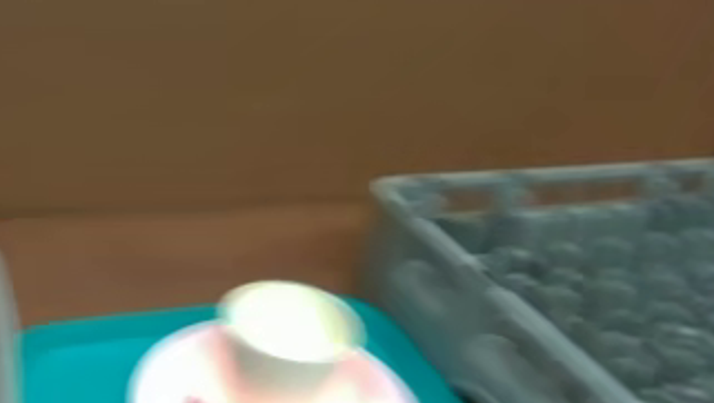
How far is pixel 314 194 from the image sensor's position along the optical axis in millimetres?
778

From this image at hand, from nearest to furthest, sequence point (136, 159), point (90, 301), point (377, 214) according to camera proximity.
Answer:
point (90, 301) < point (377, 214) < point (136, 159)

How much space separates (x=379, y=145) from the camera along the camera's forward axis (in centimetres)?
78.9

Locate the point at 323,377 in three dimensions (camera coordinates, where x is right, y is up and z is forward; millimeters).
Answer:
(-19, -99, 405)

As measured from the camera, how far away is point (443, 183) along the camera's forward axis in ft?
2.126

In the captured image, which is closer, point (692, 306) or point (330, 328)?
point (330, 328)

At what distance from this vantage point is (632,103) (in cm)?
93.8

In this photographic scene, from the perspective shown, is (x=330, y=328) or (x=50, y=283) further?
(x=50, y=283)

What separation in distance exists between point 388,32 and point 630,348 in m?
0.358

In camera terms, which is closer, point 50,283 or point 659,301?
point 50,283

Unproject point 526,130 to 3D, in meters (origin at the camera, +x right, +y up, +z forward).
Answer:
(0.186, 0.079, 0.878)

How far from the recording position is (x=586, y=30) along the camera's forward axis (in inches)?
33.47

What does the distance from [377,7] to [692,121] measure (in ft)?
1.648

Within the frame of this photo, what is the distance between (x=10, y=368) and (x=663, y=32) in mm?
820

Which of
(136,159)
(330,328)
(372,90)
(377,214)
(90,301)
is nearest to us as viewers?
(330,328)

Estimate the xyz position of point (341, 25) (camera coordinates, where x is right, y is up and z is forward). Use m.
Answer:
(-0.018, 0.164, 0.702)

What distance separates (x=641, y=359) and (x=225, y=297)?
0.326m

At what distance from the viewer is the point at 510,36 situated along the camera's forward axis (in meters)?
0.805

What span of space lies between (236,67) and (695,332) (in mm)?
448

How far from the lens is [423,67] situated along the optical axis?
0.770m

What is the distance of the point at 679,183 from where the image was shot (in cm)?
82.5

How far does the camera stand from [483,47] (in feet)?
2.609

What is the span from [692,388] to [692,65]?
0.514 meters
